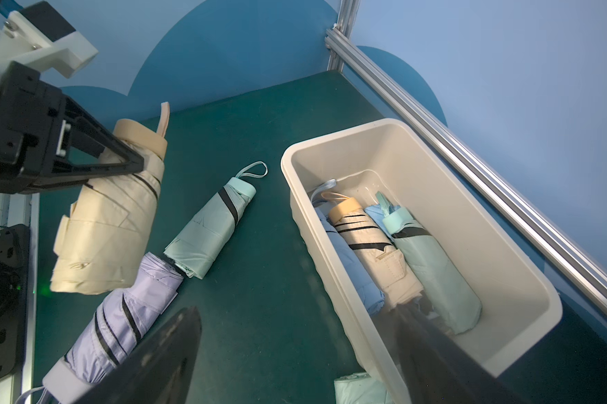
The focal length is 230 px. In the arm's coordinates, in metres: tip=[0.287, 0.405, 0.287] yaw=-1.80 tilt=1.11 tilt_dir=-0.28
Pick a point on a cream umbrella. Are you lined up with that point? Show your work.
Cream umbrella: at (105, 229)
Going straight down, the gripper lands at: (274, 361)
Gap right in the picture: about -0.155 m
Gap up in the picture: about 0.077 m
Picture right, in the arm's axes = (cos(yaw), sin(yaw)) = (cos(-1.80), sin(-1.80)) = (-0.227, -0.974)
Picture up, in the arm's axes = (-sin(yaw), cos(yaw)) = (0.974, -0.227)
Move = gap right * picture right + gap up * picture up = -0.155 * (-0.227, -0.974) + 0.077 * (0.974, -0.227) = (0.110, 0.133) m
Target = tip + move = (0.287, 0.405) + (0.110, 0.133) = (0.397, 0.538) m
Distance to move = sqrt(0.110^2 + 0.133^2) = 0.173 m
Lined up (within 0.02 m)? 0.173 >= 0.02, so no
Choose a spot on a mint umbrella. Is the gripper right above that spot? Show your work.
Mint umbrella: at (209, 229)
Going straight down, the gripper lands at: (274, 361)
Gap right in the picture: about -0.112 m
Gap up in the picture: about 0.158 m
Picture right, in the arm's axes = (cos(yaw), sin(yaw)) = (cos(-1.80), sin(-1.80)) = (-0.227, -0.974)
Picture up, in the arm's axes = (-sin(yaw), cos(yaw)) = (0.974, -0.227)
Move = gap right * picture right + gap up * picture up = -0.112 * (-0.227, -0.974) + 0.158 * (0.974, -0.227) = (0.179, 0.073) m
Target = tip + move = (0.287, 0.405) + (0.179, 0.073) = (0.466, 0.478) m
Distance to move = sqrt(0.179^2 + 0.073^2) = 0.193 m
Lined up (within 0.02 m)? 0.193 >= 0.02, so no
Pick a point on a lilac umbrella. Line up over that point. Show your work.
Lilac umbrella: at (131, 310)
Going straight down, the gripper lands at: (274, 361)
Gap right in the picture: about -0.185 m
Gap up in the picture: about 0.045 m
Picture right, in the arm's axes = (cos(yaw), sin(yaw)) = (cos(-1.80), sin(-1.80)) = (-0.227, -0.974)
Picture up, in the arm's axes = (-sin(yaw), cos(yaw)) = (0.974, -0.227)
Move = gap right * picture right + gap up * picture up = -0.185 * (-0.227, -0.974) + 0.045 * (0.974, -0.227) = (0.086, 0.170) m
Target = tip + move = (0.287, 0.405) + (0.086, 0.170) = (0.373, 0.575) m
Distance to move = sqrt(0.086^2 + 0.170^2) = 0.191 m
Already lined up (within 0.02 m)? 0.191 >= 0.02, so no
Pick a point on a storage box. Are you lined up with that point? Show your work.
Storage box: at (500, 254)
Going straight down, the gripper lands at: (274, 361)
Gap right in the picture: about 0.278 m
Gap up in the picture: about 0.103 m
Picture right, in the arm's axes = (cos(yaw), sin(yaw)) = (cos(-1.80), sin(-1.80)) = (-0.227, -0.974)
Picture up, in the arm's axes = (-sin(yaw), cos(yaw)) = (0.974, -0.227)
Move = gap right * picture right + gap up * picture up = 0.278 * (-0.227, -0.974) + 0.103 * (0.974, -0.227) = (0.037, -0.294) m
Target = tip + move = (0.287, 0.405) + (0.037, -0.294) = (0.324, 0.111) m
Distance to move = sqrt(0.037^2 + (-0.294)^2) = 0.296 m
Lined up (within 0.02 m)? 0.296 >= 0.02, so no
